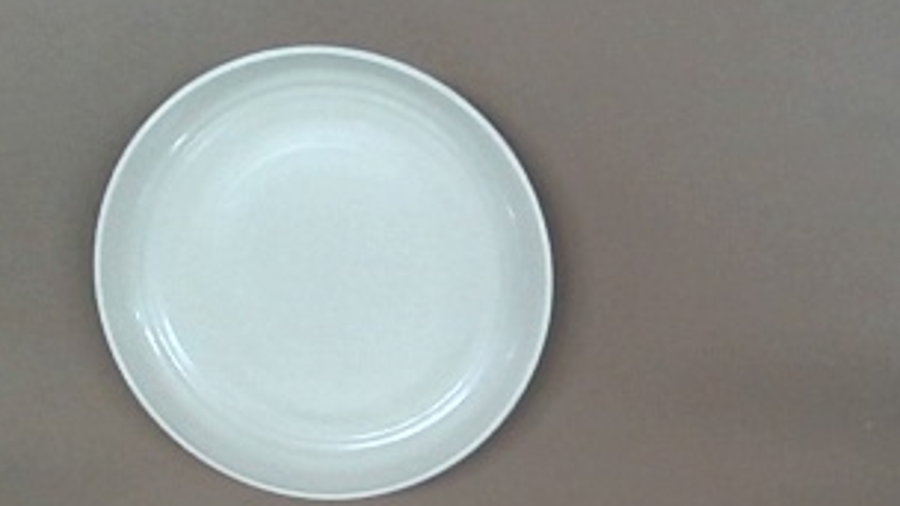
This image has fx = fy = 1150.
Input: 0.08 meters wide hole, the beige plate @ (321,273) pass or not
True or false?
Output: false
